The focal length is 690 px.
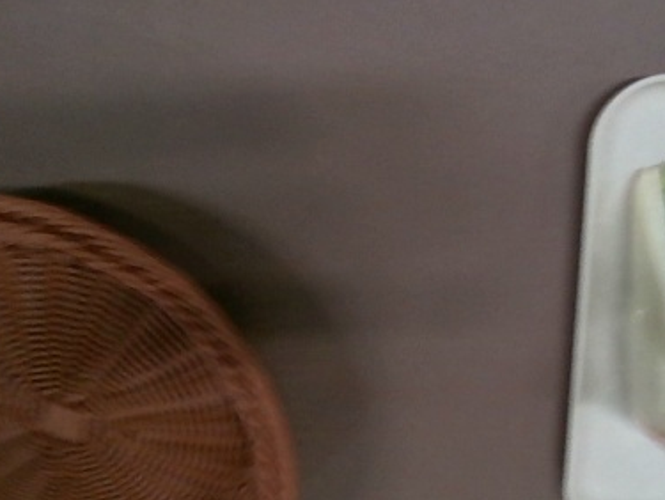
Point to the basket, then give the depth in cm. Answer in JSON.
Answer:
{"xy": [32, 406], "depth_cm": 43.5}

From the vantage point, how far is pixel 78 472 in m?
0.45

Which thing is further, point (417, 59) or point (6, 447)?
point (6, 447)

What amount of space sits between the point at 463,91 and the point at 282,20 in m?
0.10

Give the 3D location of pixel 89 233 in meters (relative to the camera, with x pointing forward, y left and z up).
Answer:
(0.337, 0.113, 0.007)

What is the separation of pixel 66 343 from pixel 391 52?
0.25 m

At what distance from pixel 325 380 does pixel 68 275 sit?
15.5 centimetres

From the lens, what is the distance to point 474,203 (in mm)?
355

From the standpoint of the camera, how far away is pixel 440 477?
1.350ft

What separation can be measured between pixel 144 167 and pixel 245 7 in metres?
0.10

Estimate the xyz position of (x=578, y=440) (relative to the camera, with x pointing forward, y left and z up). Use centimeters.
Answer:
(38.1, -14.3, -11.1)

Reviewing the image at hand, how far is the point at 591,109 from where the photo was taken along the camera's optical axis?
329 millimetres

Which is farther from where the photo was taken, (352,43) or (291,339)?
(291,339)

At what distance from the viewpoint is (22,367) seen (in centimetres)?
42.6

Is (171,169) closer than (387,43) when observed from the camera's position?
No

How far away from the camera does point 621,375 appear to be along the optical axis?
36.4 cm

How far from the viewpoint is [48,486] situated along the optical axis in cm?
45.3

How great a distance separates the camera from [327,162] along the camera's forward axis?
36.4cm
